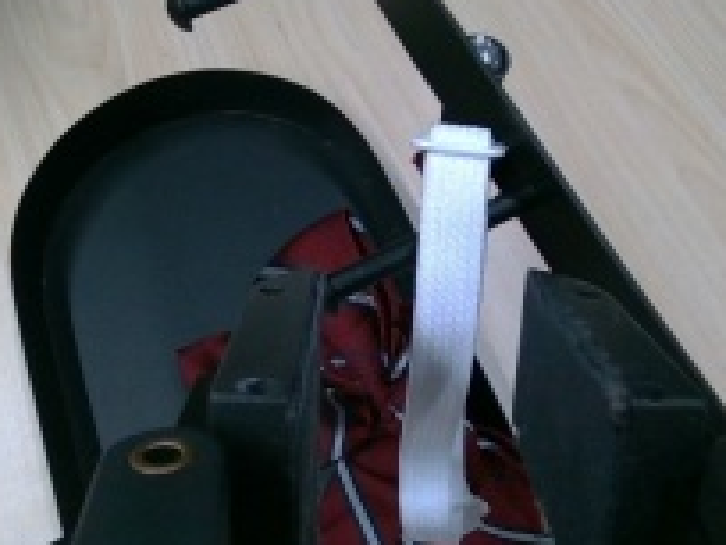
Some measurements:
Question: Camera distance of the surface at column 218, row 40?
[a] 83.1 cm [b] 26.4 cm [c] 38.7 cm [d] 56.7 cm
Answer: c

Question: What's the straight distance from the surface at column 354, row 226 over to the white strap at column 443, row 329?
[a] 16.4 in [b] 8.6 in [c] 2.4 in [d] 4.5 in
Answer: d

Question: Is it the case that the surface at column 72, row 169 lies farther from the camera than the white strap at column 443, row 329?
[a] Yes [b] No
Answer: a

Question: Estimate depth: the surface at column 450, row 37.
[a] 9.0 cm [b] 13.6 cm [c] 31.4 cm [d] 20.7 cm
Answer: b

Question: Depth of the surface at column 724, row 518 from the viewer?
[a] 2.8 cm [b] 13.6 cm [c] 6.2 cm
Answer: c

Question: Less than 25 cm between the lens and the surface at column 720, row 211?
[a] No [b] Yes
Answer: a

